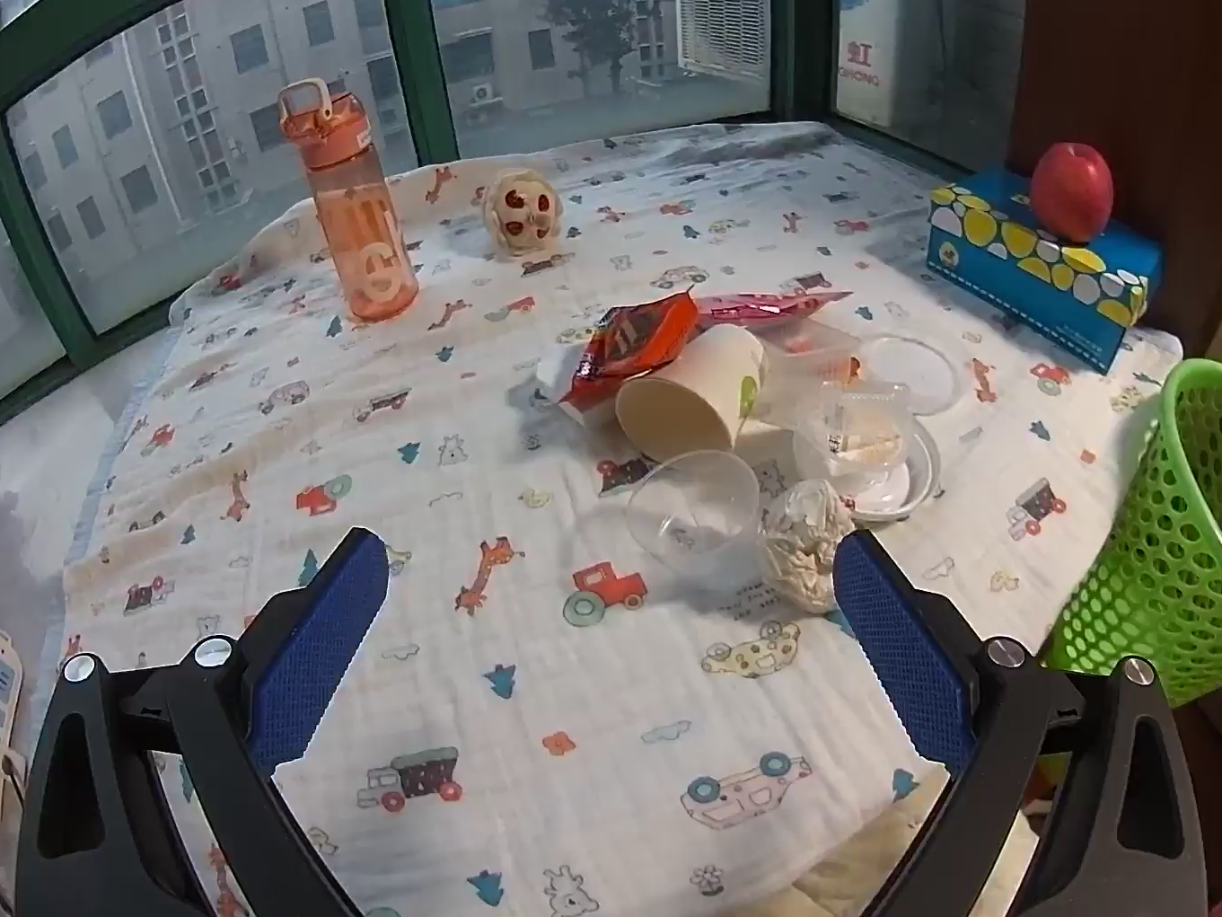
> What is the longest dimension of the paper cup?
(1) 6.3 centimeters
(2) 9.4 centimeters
2
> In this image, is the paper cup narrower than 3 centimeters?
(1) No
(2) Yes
1
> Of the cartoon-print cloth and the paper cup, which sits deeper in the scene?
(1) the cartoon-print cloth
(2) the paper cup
2
